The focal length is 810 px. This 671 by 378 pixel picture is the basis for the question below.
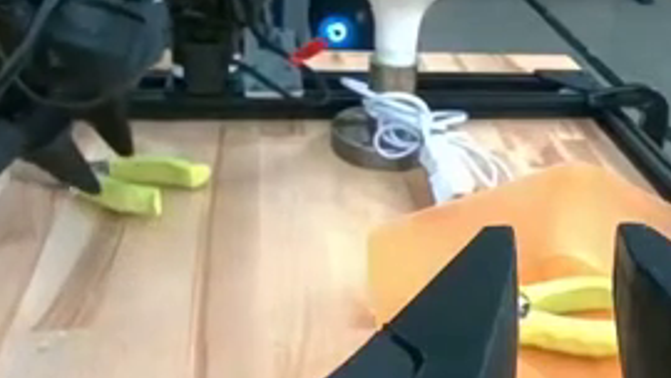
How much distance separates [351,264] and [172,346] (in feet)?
0.41

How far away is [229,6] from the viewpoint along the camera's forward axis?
686mm

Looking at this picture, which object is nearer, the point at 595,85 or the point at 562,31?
the point at 595,85

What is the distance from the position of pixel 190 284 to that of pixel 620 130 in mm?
407

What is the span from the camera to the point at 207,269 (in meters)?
0.54

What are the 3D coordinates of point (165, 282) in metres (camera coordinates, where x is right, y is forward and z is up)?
(-0.098, 0.522, -0.055)

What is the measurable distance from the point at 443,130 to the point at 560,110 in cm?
18.3

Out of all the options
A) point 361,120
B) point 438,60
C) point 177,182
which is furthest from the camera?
point 438,60

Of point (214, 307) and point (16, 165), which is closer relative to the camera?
point (214, 307)

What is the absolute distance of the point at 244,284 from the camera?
519 mm

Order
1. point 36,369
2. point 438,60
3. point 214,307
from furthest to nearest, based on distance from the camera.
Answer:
point 438,60, point 214,307, point 36,369

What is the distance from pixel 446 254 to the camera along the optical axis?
475 millimetres

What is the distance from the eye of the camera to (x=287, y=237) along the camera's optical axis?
0.57 m

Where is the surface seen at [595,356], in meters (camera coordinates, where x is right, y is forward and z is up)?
(0.144, 0.440, -0.094)

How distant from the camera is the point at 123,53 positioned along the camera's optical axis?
470 mm

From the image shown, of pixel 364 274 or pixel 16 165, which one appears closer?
pixel 364 274

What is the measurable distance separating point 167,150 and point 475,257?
0.60m

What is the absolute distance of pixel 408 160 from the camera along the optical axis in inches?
25.44

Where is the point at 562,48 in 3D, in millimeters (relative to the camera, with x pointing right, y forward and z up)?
(968, 3342, 600)

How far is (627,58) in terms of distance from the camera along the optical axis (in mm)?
3329

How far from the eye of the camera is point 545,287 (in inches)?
18.98

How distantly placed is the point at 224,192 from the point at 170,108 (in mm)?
138

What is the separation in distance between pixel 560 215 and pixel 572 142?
0.20m
